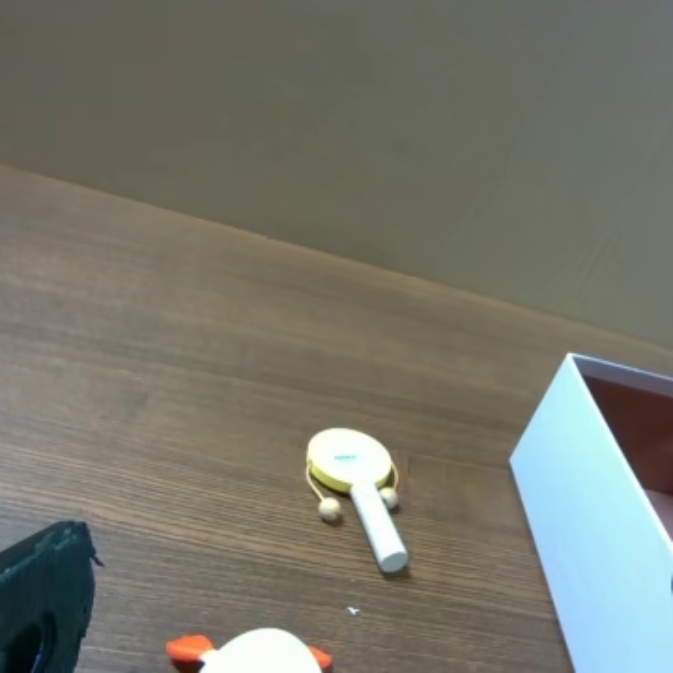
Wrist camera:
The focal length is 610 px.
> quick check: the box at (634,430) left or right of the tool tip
right
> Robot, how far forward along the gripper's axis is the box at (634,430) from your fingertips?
25.6 centimeters
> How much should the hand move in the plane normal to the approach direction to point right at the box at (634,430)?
right: 15.9 centimeters; down: 15.5 centimeters
